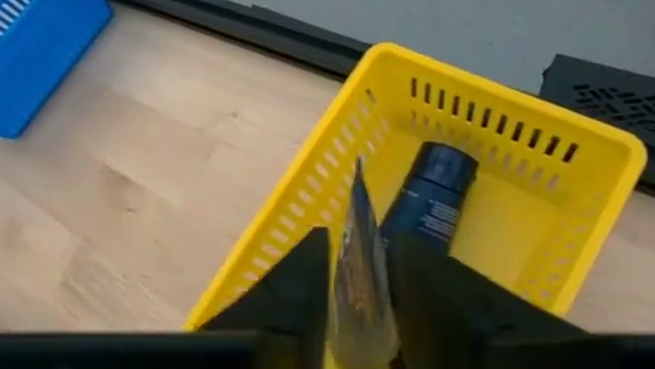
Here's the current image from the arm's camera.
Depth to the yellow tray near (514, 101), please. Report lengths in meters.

About 0.165 m from the camera.

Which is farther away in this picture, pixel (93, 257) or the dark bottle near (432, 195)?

Looks like pixel (93, 257).

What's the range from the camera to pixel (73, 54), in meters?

0.321 m or so.

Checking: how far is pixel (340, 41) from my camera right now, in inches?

Somewhere near 9.8 in.

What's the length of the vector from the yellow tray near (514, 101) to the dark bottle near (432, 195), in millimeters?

Approximately 54 mm.

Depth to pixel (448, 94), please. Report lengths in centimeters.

It's 18.6 cm away.

